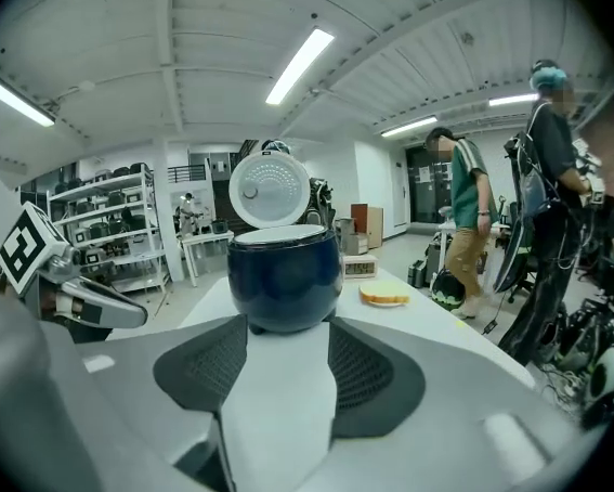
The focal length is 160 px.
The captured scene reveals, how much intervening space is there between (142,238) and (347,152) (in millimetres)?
4141

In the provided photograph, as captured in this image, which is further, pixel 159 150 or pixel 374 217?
pixel 374 217

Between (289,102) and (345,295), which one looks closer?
(345,295)

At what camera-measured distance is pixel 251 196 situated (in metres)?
0.50

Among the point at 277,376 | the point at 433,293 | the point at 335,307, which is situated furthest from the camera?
the point at 433,293

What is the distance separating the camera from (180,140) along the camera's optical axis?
2.09 meters

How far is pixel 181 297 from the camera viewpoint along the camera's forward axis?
1.87 m

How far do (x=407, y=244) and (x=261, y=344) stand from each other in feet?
13.65

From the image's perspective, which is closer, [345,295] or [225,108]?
[345,295]

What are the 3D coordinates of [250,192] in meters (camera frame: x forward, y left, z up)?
(0.492, 0.181, 0.174)

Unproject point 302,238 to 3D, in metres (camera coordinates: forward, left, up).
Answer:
(0.319, 0.008, 0.014)

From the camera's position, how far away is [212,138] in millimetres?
2390

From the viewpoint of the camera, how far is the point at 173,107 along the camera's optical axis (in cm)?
136.6

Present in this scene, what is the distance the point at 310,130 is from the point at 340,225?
2.31 metres

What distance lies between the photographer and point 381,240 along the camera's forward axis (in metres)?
3.63

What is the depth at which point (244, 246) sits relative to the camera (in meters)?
0.31

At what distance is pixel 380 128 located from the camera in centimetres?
304.9

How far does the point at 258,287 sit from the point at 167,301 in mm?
2376

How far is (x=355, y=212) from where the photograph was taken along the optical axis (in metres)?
3.41

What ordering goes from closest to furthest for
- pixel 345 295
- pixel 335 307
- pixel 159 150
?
1. pixel 335 307
2. pixel 345 295
3. pixel 159 150

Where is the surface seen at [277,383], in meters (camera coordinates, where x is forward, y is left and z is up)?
(0.231, 0.044, -0.234)

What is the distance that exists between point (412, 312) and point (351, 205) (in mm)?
3333

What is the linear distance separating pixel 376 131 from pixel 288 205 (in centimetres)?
396.5
